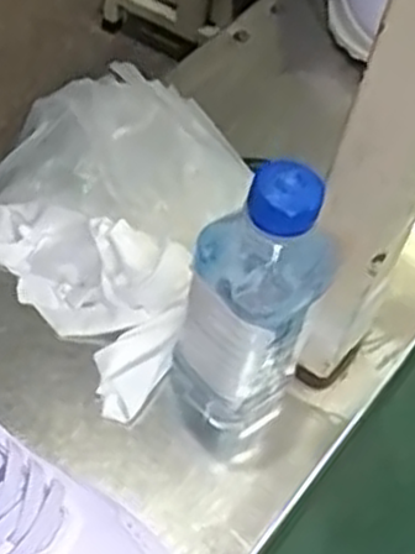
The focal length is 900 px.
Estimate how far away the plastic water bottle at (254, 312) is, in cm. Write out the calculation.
Edge pixels: (308, 166), (198, 442)
Actual span ≈ 14.8 cm
Apparent span = √((308 − 198)² + (442 − 166)²) = 297 px
Distance = focal length × actual span ÷ apparent span = 900 × 14.8 ÷ 297 = 44.8 cm
